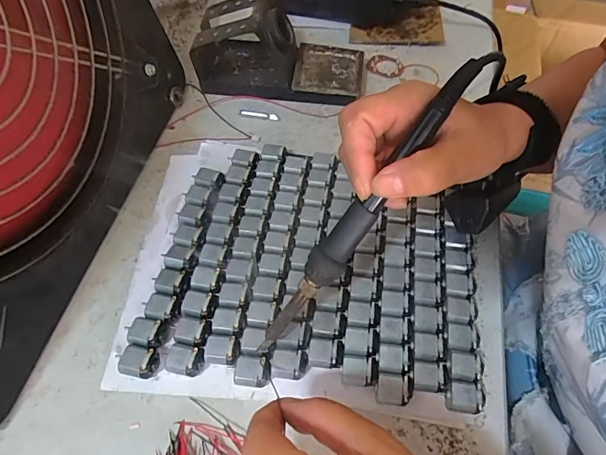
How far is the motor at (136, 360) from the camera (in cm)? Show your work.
Opposite edges: (117, 362), (160, 362)
True span ≈ 2.9 cm
Span in pixels = 160 - 117 = 43 px
Focal length ≈ 410 px
Distance = focal length × true span / span in pixels = 410 × 2.9 / 43 = 27.7 cm
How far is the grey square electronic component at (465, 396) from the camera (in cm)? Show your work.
Opposite edges: (445, 399), (485, 399)
True span ≈ 2.6 cm
Span in pixels = 485 - 445 = 40 px
Distance = focal length × true span / span in pixels = 410 × 2.6 / 40 = 26.6 cm
